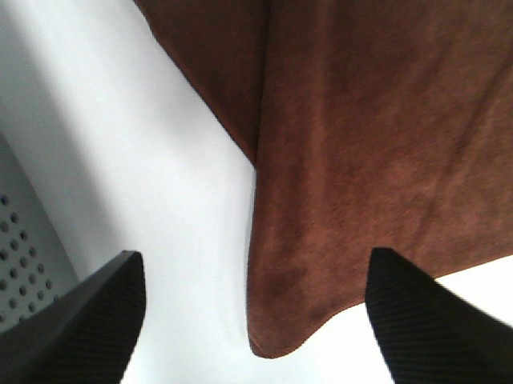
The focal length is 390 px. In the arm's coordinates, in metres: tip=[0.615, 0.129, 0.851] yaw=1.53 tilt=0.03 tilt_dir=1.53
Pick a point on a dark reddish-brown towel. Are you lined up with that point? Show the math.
Dark reddish-brown towel: pixel (367, 110)
Where the gripper would land: (245, 156)
Error right in the image ≈ 0.068 m
Error up in the image ≈ 0.030 m
Image right, in the arm's axes = (cos(yaw), sin(yaw)) = (cos(1.53), sin(1.53)) = (0.041, 0.999)
Image up, in the arm's axes = (-sin(yaw), cos(yaw)) = (-0.999, 0.041)
Move = error right * image right + error up * image up = 0.068 * (0.041, 0.999) + 0.030 * (-0.999, 0.041) = (-0.027, 0.069) m
Target = tip + move = (0.615, 0.129) + (-0.027, 0.069) = (0.588, 0.198) m
Length of the move = sqrt((-0.027)^2 + 0.069^2) = 0.074 m
Lined up (within 0.02 m)? 0.074 >= 0.02, so no
